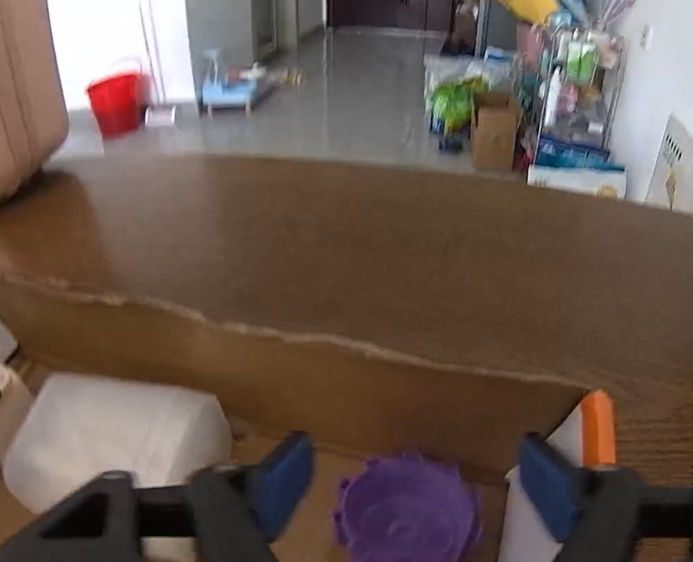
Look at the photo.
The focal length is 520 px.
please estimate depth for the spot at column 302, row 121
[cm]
about 258.1 centimeters
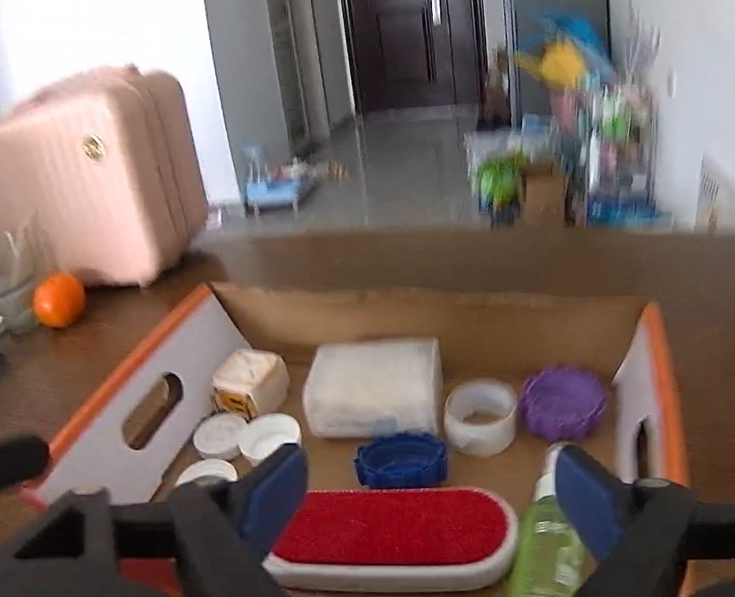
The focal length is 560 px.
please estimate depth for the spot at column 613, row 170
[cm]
about 185.2 centimeters
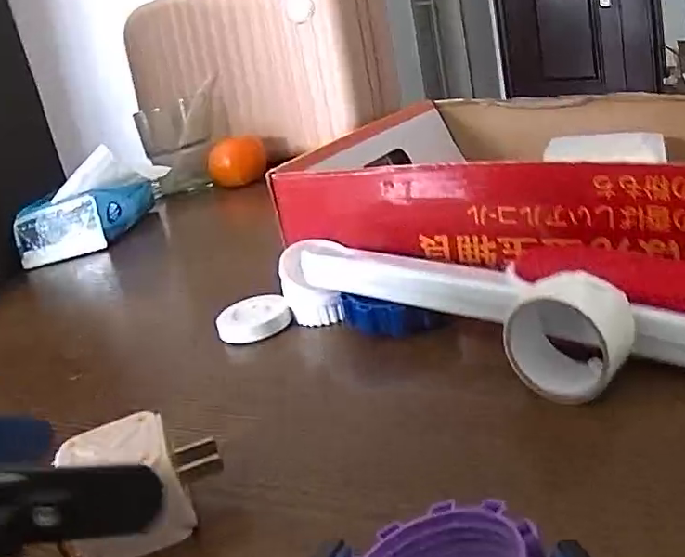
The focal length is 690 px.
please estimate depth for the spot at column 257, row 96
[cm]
about 76.5 centimeters
